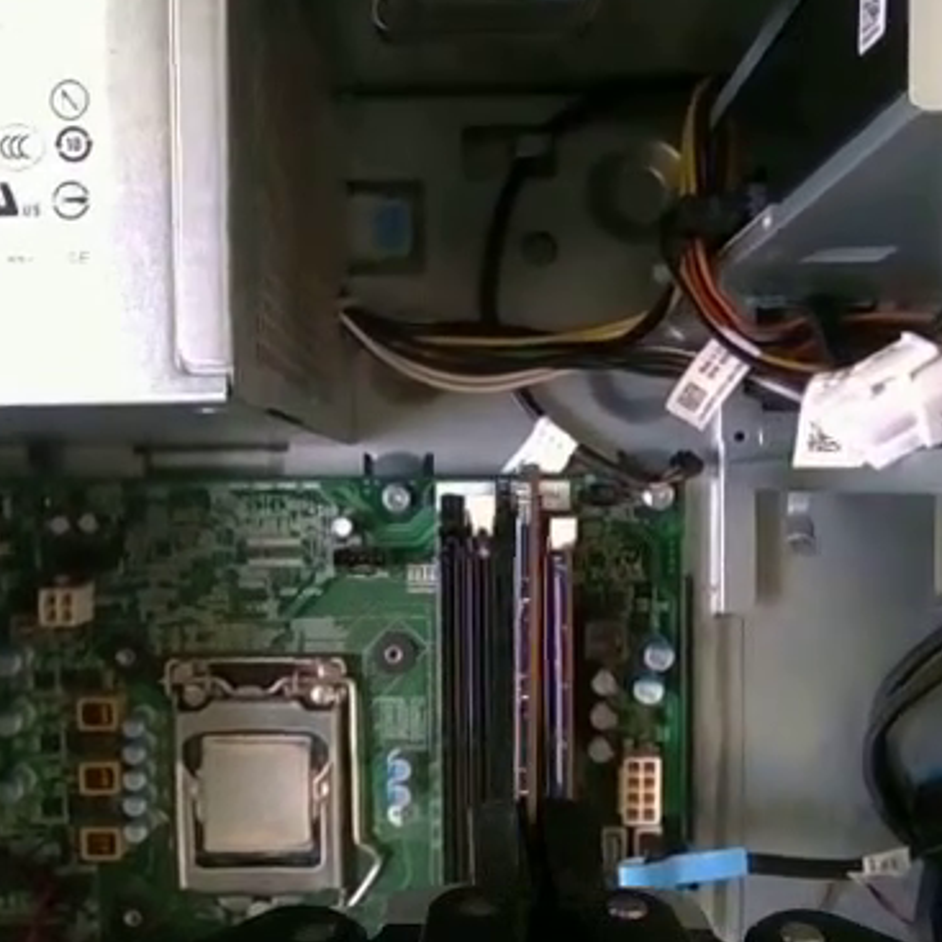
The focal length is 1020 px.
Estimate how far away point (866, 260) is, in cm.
22.5
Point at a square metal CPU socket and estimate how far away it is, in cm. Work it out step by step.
Position in the image: (263, 753)
Edge pixels: (261, 660), (261, 894)
Span in pixels = 894 - 660 = 234 px
Actual span: about 6.6 cm
Depth = focal length * actual span / span in pixels = 1020 * 6.6 / 234 = 28.8 cm
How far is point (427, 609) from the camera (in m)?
0.282
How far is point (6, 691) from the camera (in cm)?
28.4
